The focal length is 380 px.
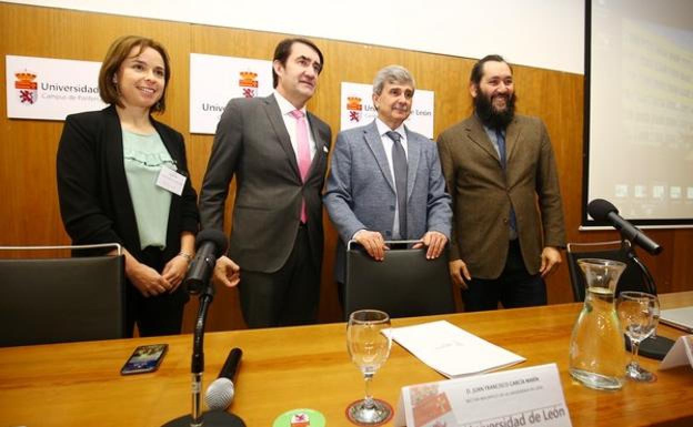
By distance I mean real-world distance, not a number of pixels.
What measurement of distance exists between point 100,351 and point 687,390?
1375mm

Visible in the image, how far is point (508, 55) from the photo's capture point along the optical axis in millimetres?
3055

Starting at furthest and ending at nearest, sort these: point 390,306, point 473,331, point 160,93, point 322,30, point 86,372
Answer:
point 322,30
point 160,93
point 390,306
point 473,331
point 86,372

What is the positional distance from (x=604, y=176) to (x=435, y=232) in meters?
2.46

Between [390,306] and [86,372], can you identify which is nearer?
[86,372]

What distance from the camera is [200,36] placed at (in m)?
2.27

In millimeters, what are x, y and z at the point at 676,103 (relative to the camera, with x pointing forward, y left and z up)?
(3484, -2998, 1001)

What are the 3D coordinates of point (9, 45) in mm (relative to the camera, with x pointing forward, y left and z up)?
(2041, 1791, 893)

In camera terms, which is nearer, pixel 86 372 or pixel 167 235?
pixel 86 372

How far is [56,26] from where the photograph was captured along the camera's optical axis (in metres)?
2.08

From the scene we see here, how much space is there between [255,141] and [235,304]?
1.10m

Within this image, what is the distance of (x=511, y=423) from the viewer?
0.64m

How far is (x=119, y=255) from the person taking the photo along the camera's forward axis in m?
1.19

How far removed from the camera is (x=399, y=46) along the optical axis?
2.72 metres

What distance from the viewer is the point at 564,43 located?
318 cm

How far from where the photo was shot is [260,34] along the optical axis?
7.78 feet

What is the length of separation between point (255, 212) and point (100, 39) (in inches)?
54.5

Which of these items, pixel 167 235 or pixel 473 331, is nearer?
pixel 473 331

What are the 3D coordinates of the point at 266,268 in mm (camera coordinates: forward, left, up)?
(1822, 381, -260)

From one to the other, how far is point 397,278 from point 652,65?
3518 millimetres

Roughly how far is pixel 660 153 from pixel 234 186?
12.2ft

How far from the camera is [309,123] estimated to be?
6.67 feet

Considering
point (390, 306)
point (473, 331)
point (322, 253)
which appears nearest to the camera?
point (473, 331)
